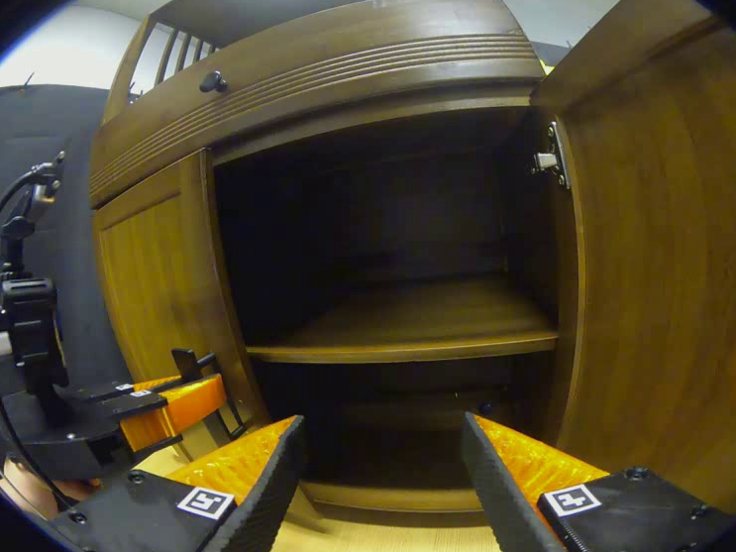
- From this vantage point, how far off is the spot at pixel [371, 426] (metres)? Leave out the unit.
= 0.555
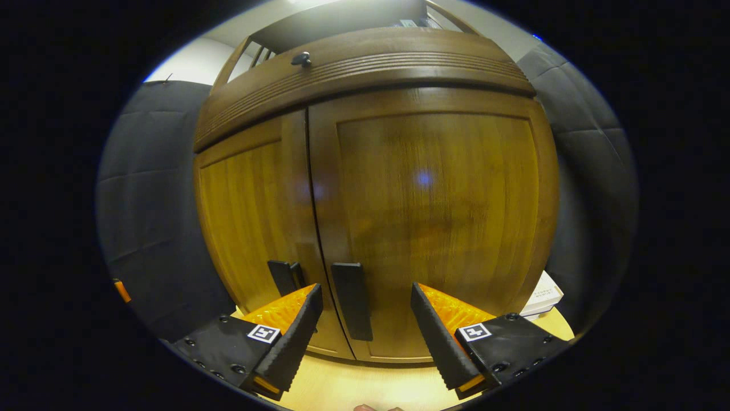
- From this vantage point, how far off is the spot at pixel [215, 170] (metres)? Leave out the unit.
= 0.214
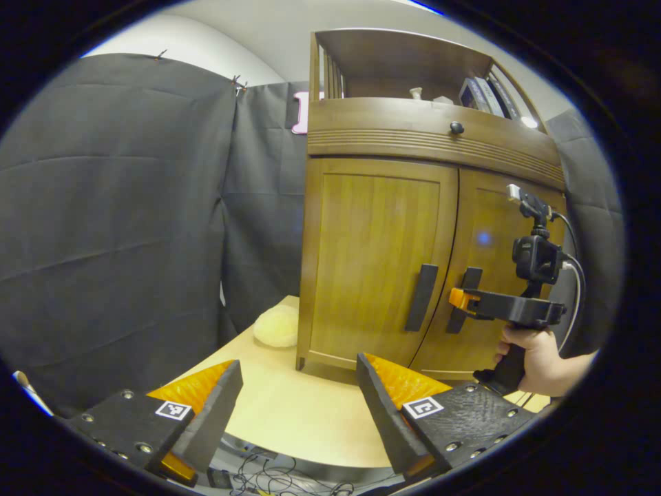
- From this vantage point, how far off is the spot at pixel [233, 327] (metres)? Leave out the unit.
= 1.093
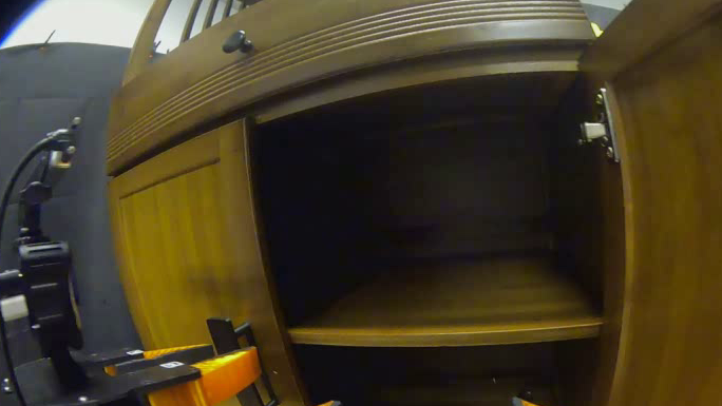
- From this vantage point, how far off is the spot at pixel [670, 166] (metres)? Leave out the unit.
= 0.110
